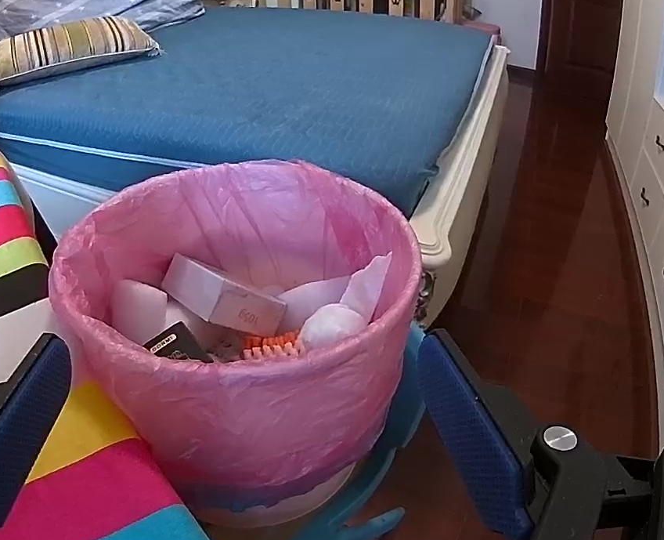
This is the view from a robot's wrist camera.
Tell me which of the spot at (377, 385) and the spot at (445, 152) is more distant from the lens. The spot at (445, 152).
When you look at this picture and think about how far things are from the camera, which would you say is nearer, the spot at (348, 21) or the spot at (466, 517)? The spot at (466, 517).
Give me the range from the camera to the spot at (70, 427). Around 20.7 cm.
